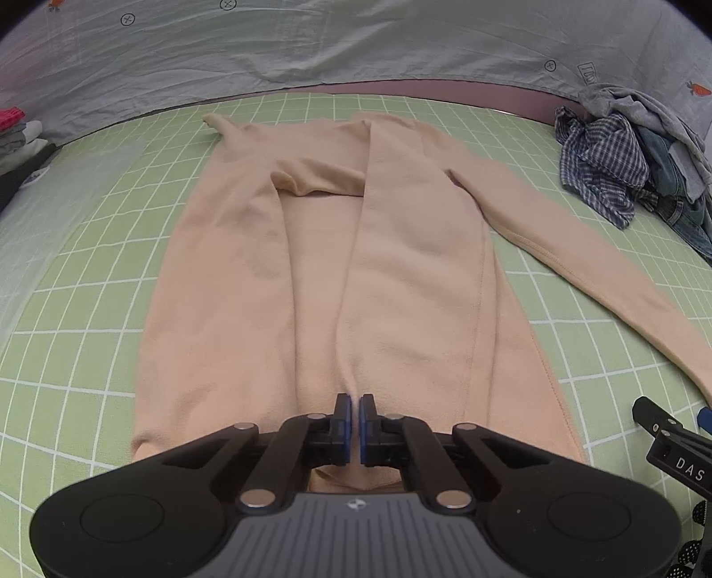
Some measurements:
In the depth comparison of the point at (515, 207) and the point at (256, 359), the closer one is the point at (256, 359).
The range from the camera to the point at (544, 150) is 39 cm.
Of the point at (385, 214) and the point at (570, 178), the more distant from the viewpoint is the point at (570, 178).
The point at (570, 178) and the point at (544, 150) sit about 10 cm from each other.
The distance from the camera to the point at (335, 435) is 10 cm.
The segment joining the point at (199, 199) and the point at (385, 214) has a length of 16 cm.
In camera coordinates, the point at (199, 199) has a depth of 25 cm.
